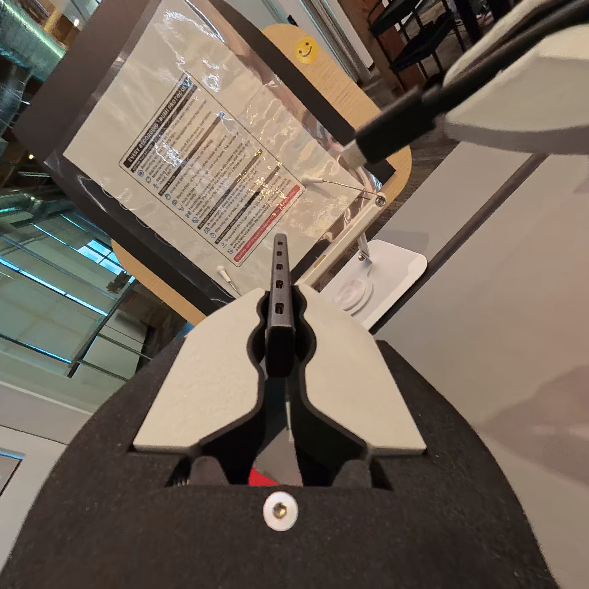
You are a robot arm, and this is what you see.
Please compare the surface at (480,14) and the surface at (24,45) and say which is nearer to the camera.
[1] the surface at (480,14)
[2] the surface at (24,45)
1
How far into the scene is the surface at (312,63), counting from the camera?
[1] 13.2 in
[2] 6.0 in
1
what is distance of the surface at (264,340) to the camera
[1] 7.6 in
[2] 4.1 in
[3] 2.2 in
2
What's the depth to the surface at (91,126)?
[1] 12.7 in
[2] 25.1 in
1
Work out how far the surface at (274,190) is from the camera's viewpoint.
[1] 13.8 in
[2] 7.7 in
1
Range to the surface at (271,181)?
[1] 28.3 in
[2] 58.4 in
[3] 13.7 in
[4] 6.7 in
3
